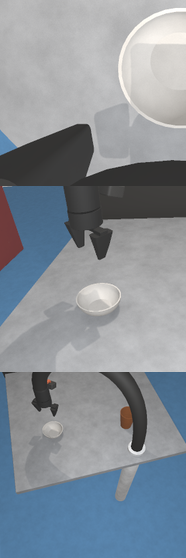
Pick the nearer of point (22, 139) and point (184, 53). The nearer one is point (184, 53).
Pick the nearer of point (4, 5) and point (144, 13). The nearer one is point (144, 13).
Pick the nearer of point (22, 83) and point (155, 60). The nearer one is point (155, 60).
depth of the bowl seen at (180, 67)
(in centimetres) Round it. Estimated at 24 cm.
